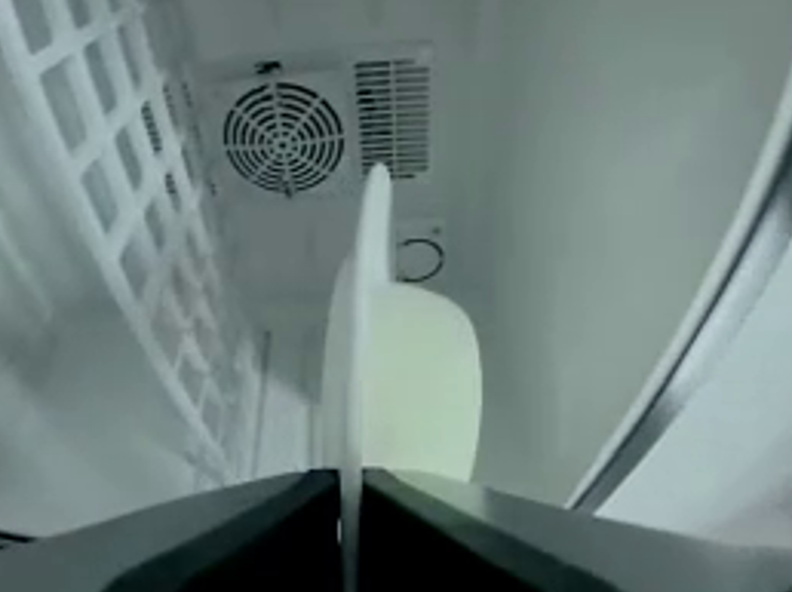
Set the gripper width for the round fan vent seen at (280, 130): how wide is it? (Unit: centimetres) About 8 cm.
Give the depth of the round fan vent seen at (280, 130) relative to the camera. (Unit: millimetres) About 290 mm.
